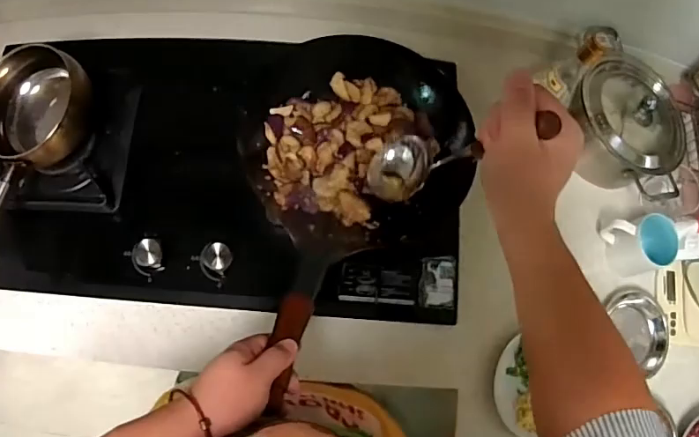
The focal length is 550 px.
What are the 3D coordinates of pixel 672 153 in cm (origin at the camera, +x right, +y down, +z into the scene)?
(55.7, -13.0, 82.2)

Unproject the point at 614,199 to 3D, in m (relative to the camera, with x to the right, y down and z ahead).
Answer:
(0.463, -0.046, 0.876)

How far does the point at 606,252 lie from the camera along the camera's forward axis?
856 millimetres

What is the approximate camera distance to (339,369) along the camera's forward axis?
733 millimetres

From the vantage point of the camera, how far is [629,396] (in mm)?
385

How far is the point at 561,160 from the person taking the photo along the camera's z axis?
38.9cm

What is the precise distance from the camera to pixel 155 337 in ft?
2.31

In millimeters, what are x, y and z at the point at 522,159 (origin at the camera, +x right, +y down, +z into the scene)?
(125, -45, 381)

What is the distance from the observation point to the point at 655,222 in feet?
2.53

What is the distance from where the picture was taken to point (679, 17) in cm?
86.8

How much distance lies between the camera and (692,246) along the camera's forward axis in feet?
2.76

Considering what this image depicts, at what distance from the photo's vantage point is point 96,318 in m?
0.70
